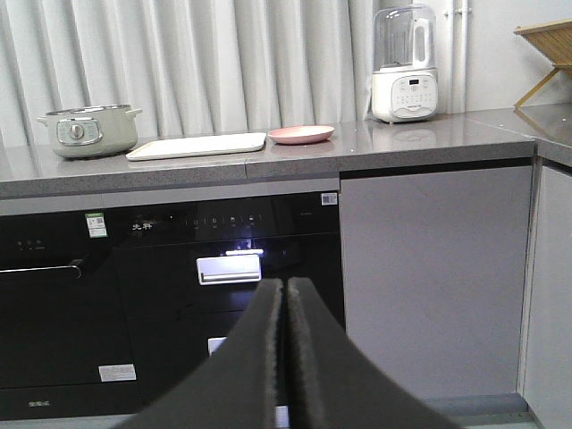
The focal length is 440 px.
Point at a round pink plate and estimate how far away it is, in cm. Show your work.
Pixel: (316, 136)
Opposite edges: (270, 136), (332, 133)
Size in pixels = √((332 − 270)² + (136 − 133)²) = 62 px
Real size ≈ 17.8 cm
Depth = focal length × real size ÷ size in pixels = 440 × 17.8 ÷ 62 = 126.3 cm
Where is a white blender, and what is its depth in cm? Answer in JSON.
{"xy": [404, 82], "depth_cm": 143.3}
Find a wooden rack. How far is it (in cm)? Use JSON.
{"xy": [550, 37], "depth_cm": 138.5}
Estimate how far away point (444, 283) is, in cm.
117.5
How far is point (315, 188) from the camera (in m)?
1.106
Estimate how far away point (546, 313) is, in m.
1.085
